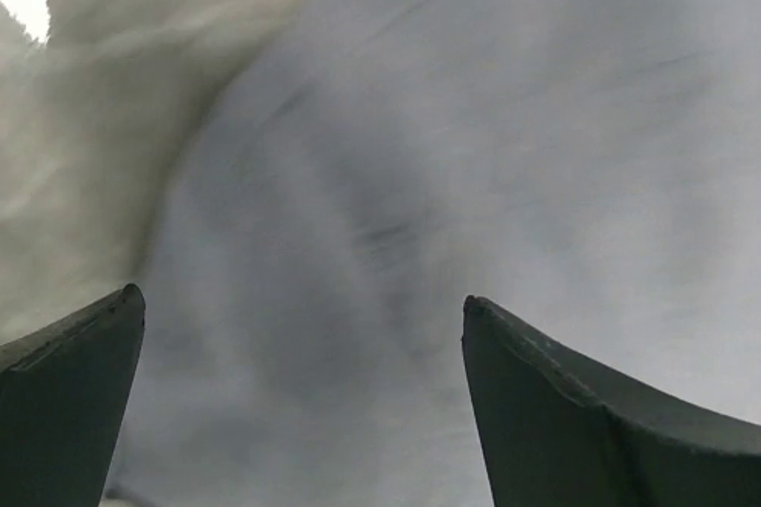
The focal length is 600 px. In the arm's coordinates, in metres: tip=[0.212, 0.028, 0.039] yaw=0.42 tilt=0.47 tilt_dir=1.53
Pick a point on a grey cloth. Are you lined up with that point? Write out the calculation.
Grey cloth: at (539, 99)
Where the gripper would land: (280, 242)
Error right in the image ≈ 0.072 m
Error up in the image ≈ 0.041 m
Image right, in the arm's axes = (cos(yaw), sin(yaw)) = (cos(0.42), sin(0.42)) = (0.913, 0.408)
Image up, in the arm's axes = (-sin(yaw), cos(yaw)) = (-0.408, 0.913)
Move = error right × image right + error up × image up = 0.072 × (0.913, 0.408) + 0.041 × (-0.408, 0.913) = (0.049, 0.067) m
New position = tip + move = (0.212, 0.028) + (0.049, 0.067) = (0.261, 0.095) m
Distance to move = √(0.049² + 0.067²) = 0.083 m
Lined up (within 0.02 m)? 0.083 ≥ 0.02, so no
